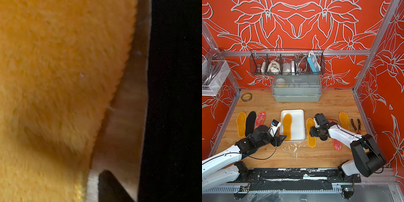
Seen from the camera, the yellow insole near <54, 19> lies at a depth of 10.3cm.
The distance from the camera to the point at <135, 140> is 12.0cm.
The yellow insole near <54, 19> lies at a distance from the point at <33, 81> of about 3.1cm.
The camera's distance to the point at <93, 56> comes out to 10.8cm.
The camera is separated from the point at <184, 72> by 10.6cm.
